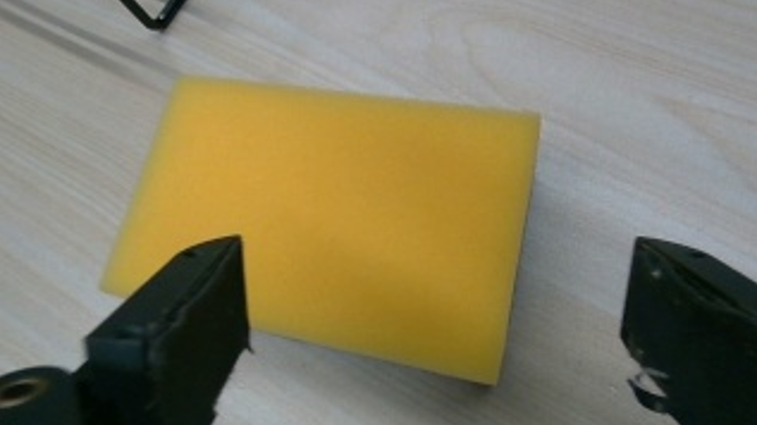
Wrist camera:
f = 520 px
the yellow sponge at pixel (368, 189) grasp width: 6.5 centimeters
